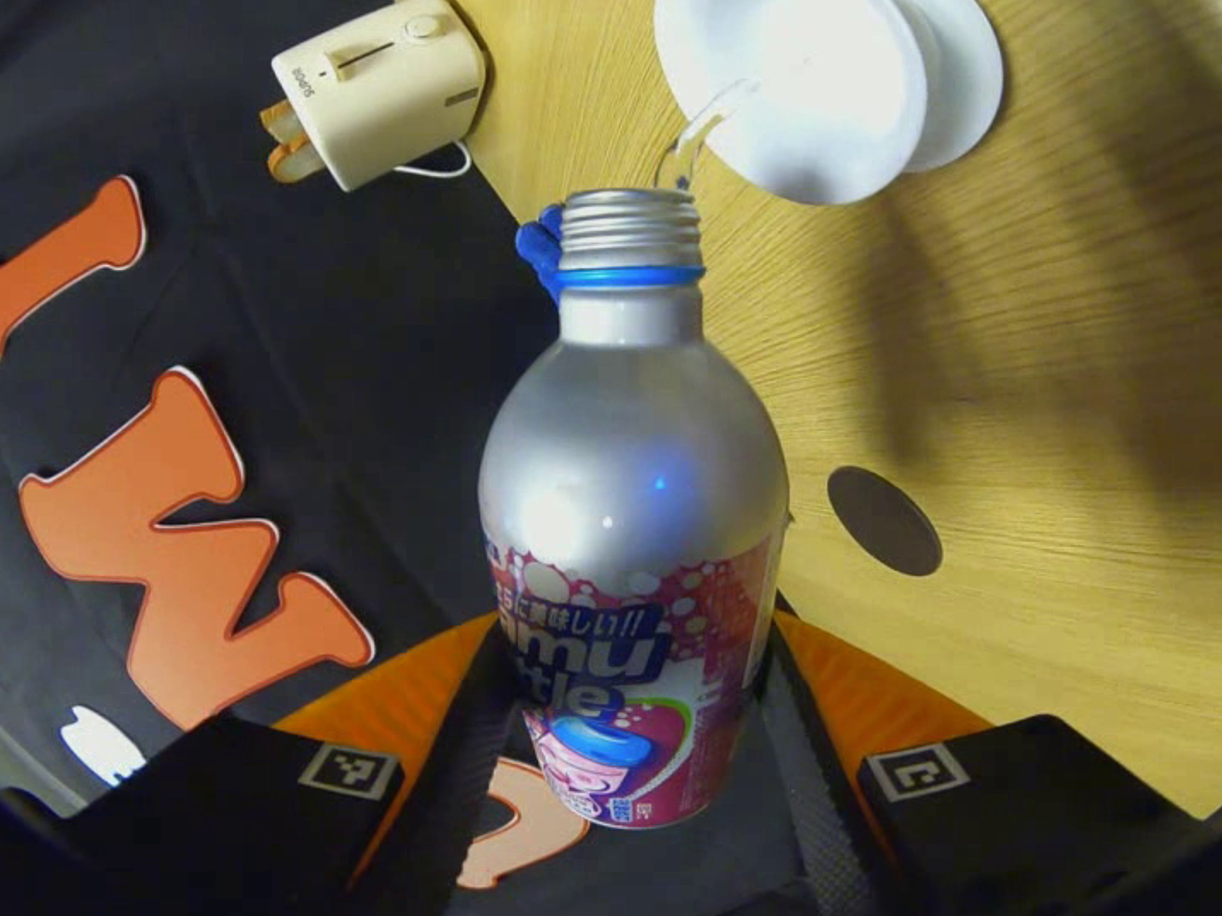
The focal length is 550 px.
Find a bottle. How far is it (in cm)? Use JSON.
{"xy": [636, 489], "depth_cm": 8.5}
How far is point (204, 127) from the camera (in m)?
0.399
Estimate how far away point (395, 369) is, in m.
0.493
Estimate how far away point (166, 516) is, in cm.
37.6
